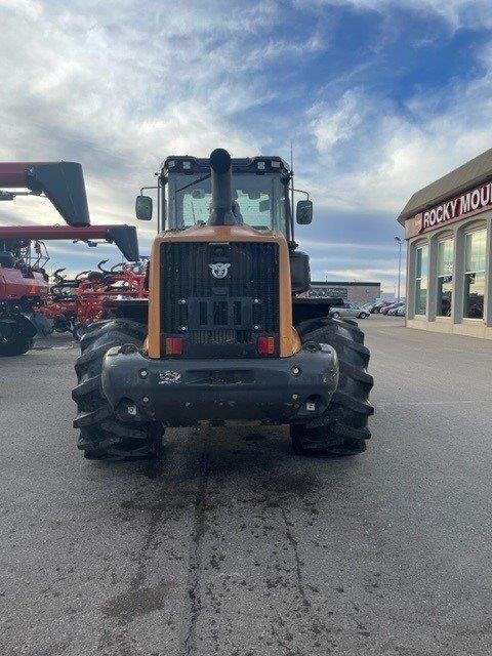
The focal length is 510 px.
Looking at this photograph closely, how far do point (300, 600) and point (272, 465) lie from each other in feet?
6.08

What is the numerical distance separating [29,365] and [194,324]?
7.92m

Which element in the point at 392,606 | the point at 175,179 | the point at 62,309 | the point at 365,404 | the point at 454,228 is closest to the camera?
the point at 392,606

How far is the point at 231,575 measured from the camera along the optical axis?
8.98 feet

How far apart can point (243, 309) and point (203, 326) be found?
323mm

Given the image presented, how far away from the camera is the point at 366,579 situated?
2707 mm

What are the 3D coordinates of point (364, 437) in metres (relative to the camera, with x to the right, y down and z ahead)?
(0.99, 0.91, 4.25)

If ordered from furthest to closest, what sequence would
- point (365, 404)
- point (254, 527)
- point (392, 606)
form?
point (365, 404) > point (254, 527) > point (392, 606)

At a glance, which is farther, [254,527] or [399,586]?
[254,527]

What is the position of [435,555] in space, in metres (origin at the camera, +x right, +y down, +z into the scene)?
(1.10, 1.32, 2.97)

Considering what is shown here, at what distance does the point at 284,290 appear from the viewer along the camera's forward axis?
382 centimetres

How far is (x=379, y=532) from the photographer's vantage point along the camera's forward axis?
10.6ft

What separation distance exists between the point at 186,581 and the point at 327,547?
0.87 meters

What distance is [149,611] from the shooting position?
95.9 inches

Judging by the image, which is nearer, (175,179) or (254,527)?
(254,527)

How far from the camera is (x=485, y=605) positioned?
250 cm

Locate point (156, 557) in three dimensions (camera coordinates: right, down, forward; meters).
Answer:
(-0.51, 1.31, 2.92)

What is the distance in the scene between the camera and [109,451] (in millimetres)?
4230

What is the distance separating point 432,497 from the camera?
378 centimetres

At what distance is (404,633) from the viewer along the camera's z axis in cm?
230

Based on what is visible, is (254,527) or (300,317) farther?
(300,317)

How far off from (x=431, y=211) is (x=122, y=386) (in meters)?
21.7

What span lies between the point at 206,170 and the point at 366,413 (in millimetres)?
3051
